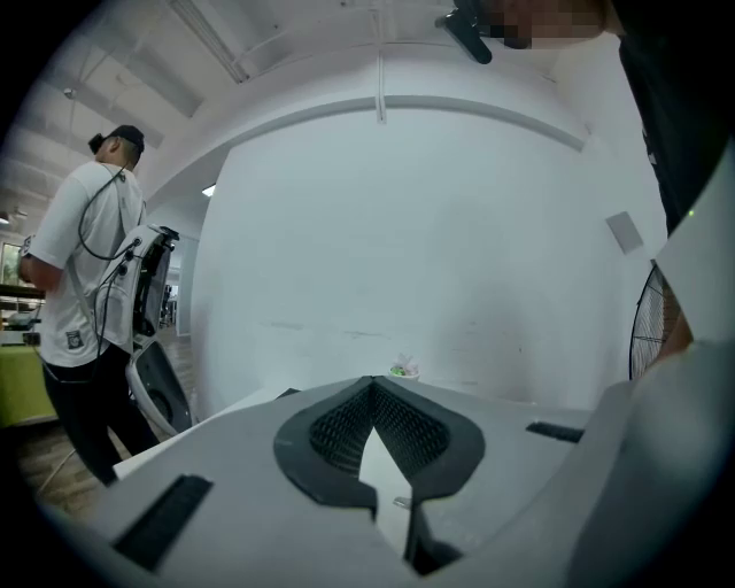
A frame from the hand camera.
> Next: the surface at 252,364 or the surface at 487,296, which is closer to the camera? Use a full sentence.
Of the surface at 487,296 and the surface at 252,364, the one nearer the lens is the surface at 487,296.
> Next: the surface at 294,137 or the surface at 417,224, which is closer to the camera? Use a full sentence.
Of the surface at 417,224 and the surface at 294,137, the one nearer the lens is the surface at 417,224.
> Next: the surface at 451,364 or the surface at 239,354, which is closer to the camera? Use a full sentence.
Of the surface at 239,354 and the surface at 451,364, the one nearer the lens is the surface at 451,364.
